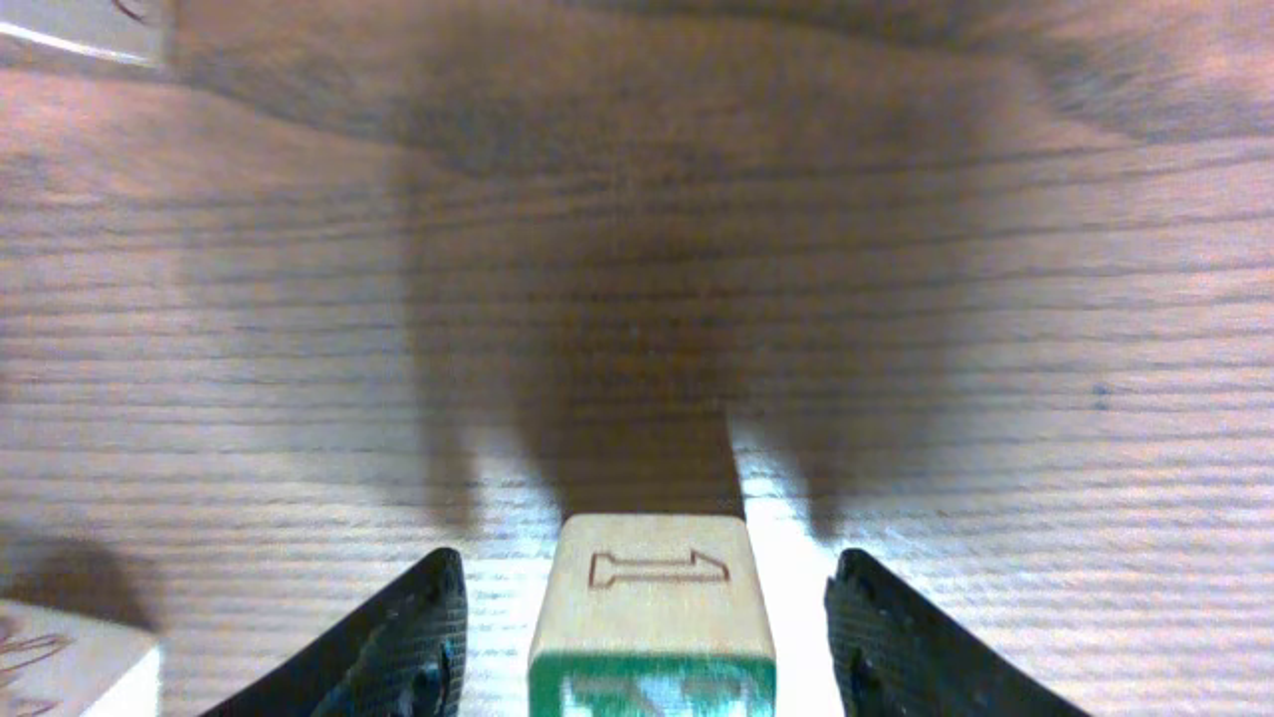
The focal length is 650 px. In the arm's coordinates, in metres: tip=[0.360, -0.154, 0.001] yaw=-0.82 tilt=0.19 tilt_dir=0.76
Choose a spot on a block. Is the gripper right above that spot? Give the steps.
Block: pixel (651, 646)
Going straight down, the gripper lands at: (635, 587)
Gap right in the picture ≈ 0.002 m
Gap up in the picture ≈ 0.005 m, ignoring height (the point only appears below the landing spot because of the viewpoint)
Picture right, in the arm's axes = (cos(yaw), sin(yaw)) = (cos(-0.82), sin(-0.82)) = (0.682, -0.731)
Picture up, in the arm's axes = (-sin(yaw), cos(yaw)) = (0.731, 0.682)
Move = gap right · picture right + gap up · picture up = 0.002 · (0.682, -0.731) + 0.005 · (0.731, 0.682) = (0.005, 0.002) m
New position = tip + move = (0.360, -0.154) + (0.005, 0.002) = (0.365, -0.152) m
Distance to move = √(0.005² + 0.002²) = 0.005 m
Lined up (within 0.02 m)? 0.005 < 0.02, so yes
